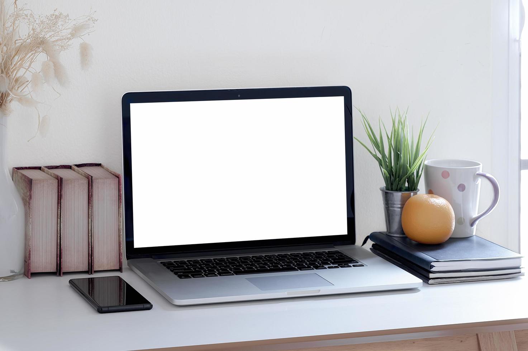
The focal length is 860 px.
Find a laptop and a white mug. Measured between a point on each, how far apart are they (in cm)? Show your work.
Laptop: pixel (246, 196), depth ≈ 126.9 cm
White mug: pixel (460, 190), depth ≈ 128.7 cm
Gap in the image plane ≈ 31.9 cm
Depth gap = 128.7 - 126.9 = 1.8 cm
Distance = √(gap in the image plane² + depth gap²) = √(31.9² + 1.8²) = 32.0 cm
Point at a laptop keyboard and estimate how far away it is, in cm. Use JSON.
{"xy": [261, 264], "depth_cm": 120.7}
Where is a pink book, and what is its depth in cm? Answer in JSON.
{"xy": [39, 218], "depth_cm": 119.7}
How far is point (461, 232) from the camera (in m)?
1.296
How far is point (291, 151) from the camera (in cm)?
128.6
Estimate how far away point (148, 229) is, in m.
1.236
